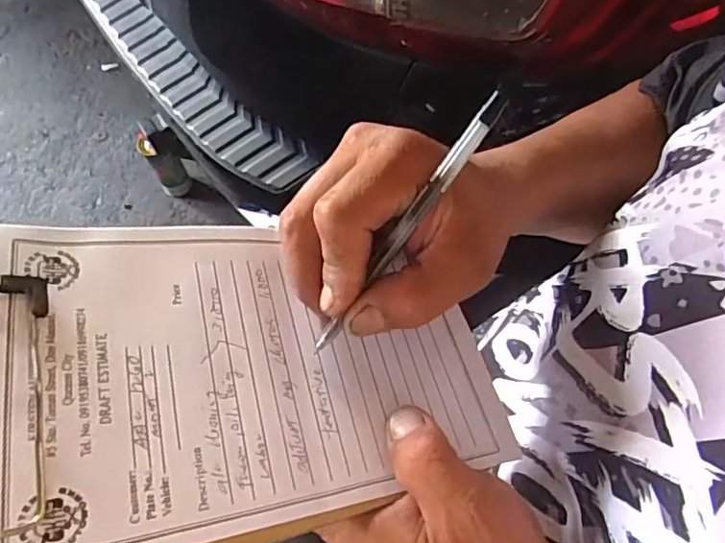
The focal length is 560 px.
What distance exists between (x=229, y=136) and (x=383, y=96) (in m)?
0.252

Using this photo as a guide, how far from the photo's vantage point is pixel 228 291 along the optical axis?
259 millimetres

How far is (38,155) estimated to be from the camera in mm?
1865

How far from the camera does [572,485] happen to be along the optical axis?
264 mm

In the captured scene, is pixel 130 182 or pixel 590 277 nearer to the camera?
pixel 590 277

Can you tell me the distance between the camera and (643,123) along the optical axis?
1.158 ft

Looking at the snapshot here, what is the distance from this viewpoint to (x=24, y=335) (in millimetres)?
215

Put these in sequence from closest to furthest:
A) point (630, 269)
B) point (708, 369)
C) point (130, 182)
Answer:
point (708, 369)
point (630, 269)
point (130, 182)

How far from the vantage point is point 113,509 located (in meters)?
0.195

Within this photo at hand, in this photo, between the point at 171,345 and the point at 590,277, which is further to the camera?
the point at 590,277

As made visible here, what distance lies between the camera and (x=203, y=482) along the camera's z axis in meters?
0.210

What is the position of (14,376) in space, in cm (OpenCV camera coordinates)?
(-12.4, 3.7, 20.6)

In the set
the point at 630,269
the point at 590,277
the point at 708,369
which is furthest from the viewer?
the point at 590,277

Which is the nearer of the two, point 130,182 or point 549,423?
point 549,423

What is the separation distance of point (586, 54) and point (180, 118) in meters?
0.634

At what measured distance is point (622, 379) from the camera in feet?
0.841

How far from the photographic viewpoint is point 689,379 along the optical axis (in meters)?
0.226

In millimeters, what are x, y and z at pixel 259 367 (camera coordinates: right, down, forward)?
(-44, 41, 244)

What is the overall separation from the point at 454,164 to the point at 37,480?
0.609 feet

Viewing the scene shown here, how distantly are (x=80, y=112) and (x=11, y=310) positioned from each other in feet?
6.469

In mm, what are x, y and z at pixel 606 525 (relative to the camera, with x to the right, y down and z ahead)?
(104, 108, 239)

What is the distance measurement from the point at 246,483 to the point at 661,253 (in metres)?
0.202
